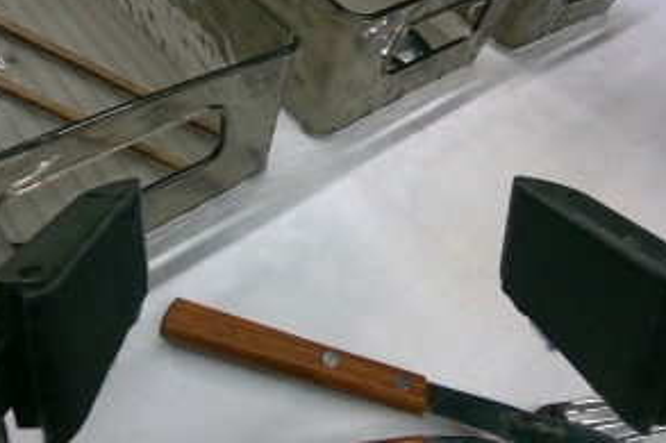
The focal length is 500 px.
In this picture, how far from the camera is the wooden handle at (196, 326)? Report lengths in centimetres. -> Looks like 17.7 cm.
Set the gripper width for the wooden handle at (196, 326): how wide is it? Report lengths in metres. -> 0.012 m wide.
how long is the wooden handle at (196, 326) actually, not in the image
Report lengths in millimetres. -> That's around 97 mm.
